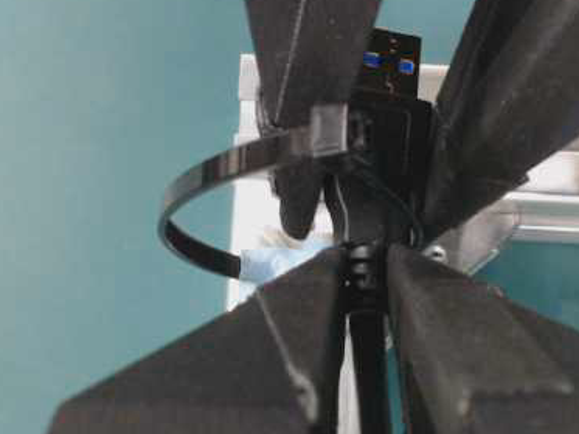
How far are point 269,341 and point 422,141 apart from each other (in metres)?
0.063

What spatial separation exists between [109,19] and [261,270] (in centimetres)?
9.3

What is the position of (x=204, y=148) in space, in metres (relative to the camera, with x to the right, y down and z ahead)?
(-0.020, -0.016, 0.239)

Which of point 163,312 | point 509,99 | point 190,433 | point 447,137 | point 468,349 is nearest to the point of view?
point 190,433

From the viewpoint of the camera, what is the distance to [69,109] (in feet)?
0.797

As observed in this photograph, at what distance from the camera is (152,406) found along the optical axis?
0.286 ft

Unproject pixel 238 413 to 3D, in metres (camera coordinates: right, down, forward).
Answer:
(-0.004, 0.017, 0.087)

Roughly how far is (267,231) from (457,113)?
2.47 inches

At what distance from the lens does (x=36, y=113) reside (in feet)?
0.796

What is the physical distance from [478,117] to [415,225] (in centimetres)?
2.9

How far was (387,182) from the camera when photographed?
0.516 ft

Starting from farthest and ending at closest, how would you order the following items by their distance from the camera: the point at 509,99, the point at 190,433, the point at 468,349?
the point at 509,99, the point at 468,349, the point at 190,433

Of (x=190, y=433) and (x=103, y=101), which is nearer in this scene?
(x=190, y=433)

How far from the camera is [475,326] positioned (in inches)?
4.34

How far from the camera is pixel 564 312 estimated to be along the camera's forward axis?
0.735 feet

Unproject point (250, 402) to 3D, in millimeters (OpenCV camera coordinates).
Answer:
(-3, 16, 89)

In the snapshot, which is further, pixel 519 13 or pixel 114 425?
pixel 519 13

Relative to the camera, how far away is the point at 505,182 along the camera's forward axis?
0.456ft

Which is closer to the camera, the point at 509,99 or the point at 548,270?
the point at 509,99

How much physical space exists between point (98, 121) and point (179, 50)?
0.027 meters

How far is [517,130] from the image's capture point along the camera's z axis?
12.9 cm

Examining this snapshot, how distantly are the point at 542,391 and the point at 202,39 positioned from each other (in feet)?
0.576

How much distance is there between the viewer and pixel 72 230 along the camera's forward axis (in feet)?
0.762
